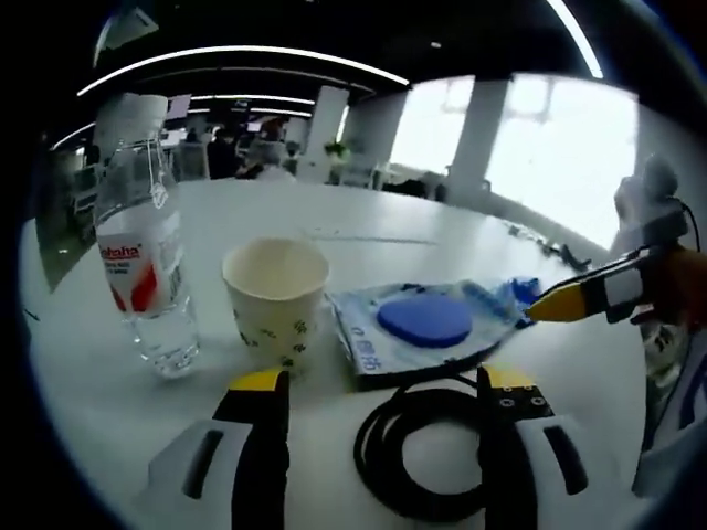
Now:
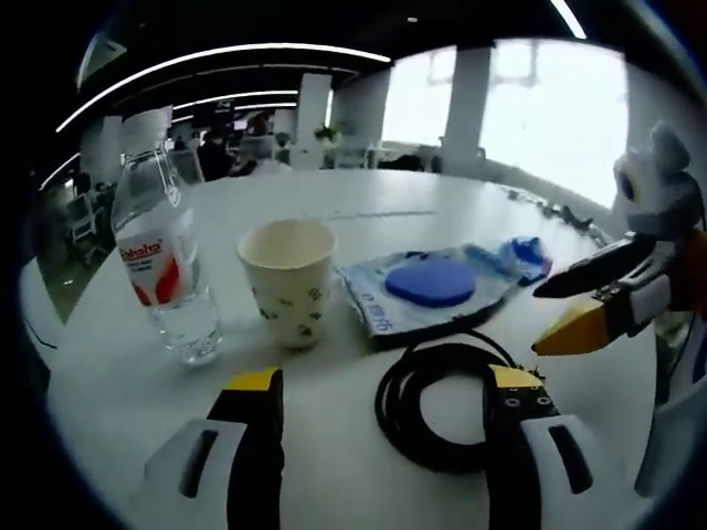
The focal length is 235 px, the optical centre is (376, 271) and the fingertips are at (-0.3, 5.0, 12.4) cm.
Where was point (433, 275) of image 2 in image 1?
[428, 311]
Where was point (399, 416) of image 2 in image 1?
[380, 462]
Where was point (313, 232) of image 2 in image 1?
[306, 259]
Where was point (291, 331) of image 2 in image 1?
[271, 361]
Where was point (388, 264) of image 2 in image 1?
[383, 295]
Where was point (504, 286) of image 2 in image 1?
[501, 329]
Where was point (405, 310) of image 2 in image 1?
[396, 349]
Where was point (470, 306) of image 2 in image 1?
[463, 349]
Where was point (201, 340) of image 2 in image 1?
[179, 352]
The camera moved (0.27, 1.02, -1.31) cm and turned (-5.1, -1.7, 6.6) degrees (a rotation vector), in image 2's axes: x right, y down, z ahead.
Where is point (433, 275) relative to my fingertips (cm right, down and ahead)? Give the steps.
Match in image 1: (428, 311)
Lens distortion: small
Corrected for the turn = (428, 311) rotated by (5.1, 1.7, -6.6) degrees = (438, 283)
Disparity in y = 283 − 275 = 8 px, too small to triangulate
Depth by eye ≈ 25.4 cm
Right of the camera = (x − centre x) × depth / focal length = (433 − 376) × 25.4 / 235 = 6.2 cm
Down from the camera = (y − centre y) × depth / focal length = (275 − 271) × 25.4 / 235 = 0.4 cm
From the fingertips = (right, down, depth) − fingertips = (6.2, 0.4, 25.4) − (-0.3, 5.0, 12.4) = (6.5, -4.6, 13.0) cm
If I closed now, would that point be between the fingertips? no
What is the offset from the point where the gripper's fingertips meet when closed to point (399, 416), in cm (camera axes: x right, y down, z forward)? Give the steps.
Match in image 1: (380, 462)
Lens distortion: too large to triangulate
Depth by eye ≈ 12.2 cm
Right of the camera ≈ 1.4 cm
Down from the camera ≈ 8.7 cm
From the fingertips = (right, down, depth) − fingertips = (1.4, 8.7, 12.2) − (-0.3, 5.0, 12.4) = (1.7, 3.7, -0.2) cm
If I closed now, would that point be between the fingertips? no
